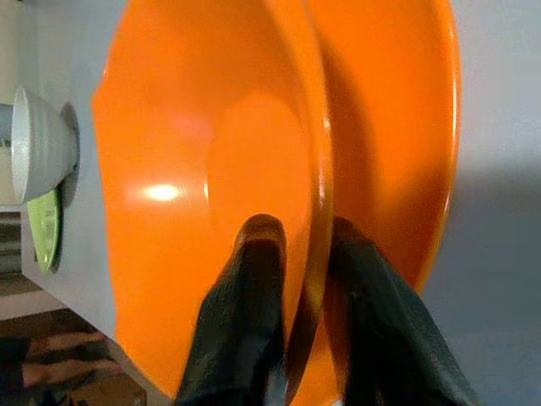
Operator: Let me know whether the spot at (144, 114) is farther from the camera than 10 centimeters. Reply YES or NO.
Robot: YES
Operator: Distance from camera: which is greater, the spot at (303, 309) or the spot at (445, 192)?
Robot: the spot at (445, 192)
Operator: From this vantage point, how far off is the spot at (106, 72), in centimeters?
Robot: about 17.9 centimeters
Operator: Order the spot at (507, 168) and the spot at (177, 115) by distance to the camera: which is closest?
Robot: the spot at (507, 168)
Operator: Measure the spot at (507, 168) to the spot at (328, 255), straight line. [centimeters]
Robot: about 6.5 centimeters
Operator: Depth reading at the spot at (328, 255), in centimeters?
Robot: about 7.0 centimeters
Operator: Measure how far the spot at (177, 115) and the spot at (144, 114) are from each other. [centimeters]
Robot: about 2.0 centimeters
